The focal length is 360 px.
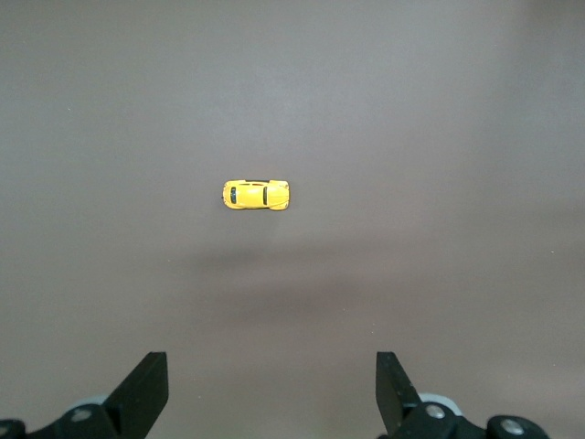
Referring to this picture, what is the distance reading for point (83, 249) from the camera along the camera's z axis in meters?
0.59

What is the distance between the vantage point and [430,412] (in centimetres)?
10.3

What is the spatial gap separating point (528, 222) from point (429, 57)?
12.88 inches

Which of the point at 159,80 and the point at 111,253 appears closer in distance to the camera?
the point at 159,80

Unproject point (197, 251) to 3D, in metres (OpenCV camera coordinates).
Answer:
(-0.165, 0.047, 0.599)

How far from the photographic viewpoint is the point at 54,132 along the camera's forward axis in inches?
21.95

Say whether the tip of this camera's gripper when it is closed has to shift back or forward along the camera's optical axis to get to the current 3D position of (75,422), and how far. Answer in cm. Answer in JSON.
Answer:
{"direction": "back", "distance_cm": 6.4}

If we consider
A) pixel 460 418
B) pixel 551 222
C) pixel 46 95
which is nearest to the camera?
pixel 460 418

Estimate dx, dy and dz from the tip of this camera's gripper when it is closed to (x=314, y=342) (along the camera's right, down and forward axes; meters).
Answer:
(0.045, 0.151, 0.470)

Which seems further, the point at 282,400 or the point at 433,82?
the point at 282,400

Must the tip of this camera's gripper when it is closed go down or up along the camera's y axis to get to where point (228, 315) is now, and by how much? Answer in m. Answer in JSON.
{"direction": "down", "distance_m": 0.100}

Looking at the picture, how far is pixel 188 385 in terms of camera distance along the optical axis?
0.64 metres

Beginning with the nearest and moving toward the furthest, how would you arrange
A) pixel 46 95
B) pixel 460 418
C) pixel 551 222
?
pixel 460 418, pixel 46 95, pixel 551 222

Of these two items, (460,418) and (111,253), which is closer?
(460,418)

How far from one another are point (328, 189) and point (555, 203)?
39.0cm

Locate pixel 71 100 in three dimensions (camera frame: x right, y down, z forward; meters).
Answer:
(-0.350, -0.193, 0.549)

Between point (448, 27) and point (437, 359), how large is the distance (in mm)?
564

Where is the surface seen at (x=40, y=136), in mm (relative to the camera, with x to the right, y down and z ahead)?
(-405, -138, 558)

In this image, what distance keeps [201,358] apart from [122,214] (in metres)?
0.29

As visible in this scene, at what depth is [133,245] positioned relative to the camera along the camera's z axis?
0.59 metres

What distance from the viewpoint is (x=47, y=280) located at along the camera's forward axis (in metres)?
0.60

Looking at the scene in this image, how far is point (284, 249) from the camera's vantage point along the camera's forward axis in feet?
1.98

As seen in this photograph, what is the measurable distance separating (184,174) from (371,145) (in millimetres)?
308

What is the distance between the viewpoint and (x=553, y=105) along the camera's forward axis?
571 mm

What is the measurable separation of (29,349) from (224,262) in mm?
382

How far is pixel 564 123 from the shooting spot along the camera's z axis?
1.889ft

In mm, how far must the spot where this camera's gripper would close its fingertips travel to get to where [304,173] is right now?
441
